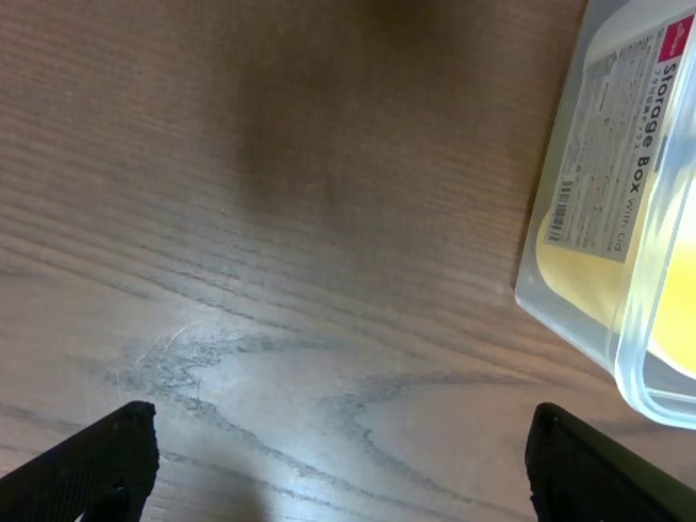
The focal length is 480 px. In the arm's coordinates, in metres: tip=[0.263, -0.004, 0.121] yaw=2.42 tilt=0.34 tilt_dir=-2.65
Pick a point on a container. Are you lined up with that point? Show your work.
Container: at (659, 267)
Where the gripper would land: (308, 296)
Error right in the image ≈ 0.098 m
Error up in the image ≈ 0.028 m
Image right, in the arm's axes = (cos(yaw), sin(yaw)) = (cos(2.42), sin(2.42)) = (-0.751, 0.661)
Image up, in the arm's axes = (-sin(yaw), cos(yaw)) = (-0.661, -0.751)
Move = error right × image right + error up × image up = 0.098 × (-0.751, 0.661) + 0.028 × (-0.661, -0.751) = (-0.092, 0.044) m
Goal = tip + move = (0.263, -0.004) + (-0.092, 0.044) = (0.171, 0.040) m
Length of the move = √((-0.092)² + 0.044²) = 0.102 m
Lined up (within 0.02 m)? 0.102 ≥ 0.02, so no
